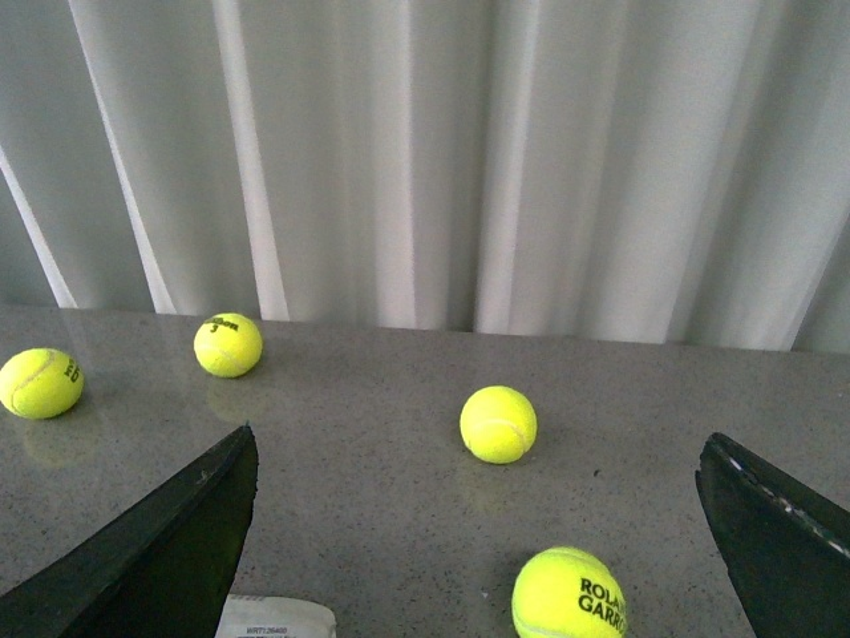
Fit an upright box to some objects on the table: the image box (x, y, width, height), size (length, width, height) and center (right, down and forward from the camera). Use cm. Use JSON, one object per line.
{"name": "yellow tennis ball", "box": [460, 385, 77, 79], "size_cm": [6.5, 4.1, 6.5], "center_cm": [6.3, 10.2, 46.2]}

